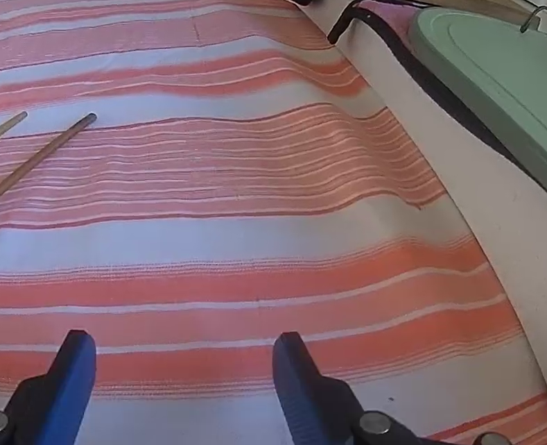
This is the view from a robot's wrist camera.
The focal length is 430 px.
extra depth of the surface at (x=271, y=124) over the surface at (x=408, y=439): 16.9 cm
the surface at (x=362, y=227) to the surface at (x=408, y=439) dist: 11.9 cm
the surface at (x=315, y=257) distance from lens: 17.7 cm
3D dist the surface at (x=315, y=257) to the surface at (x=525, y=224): 8.9 cm
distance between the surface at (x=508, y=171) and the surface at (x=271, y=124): 13.7 cm
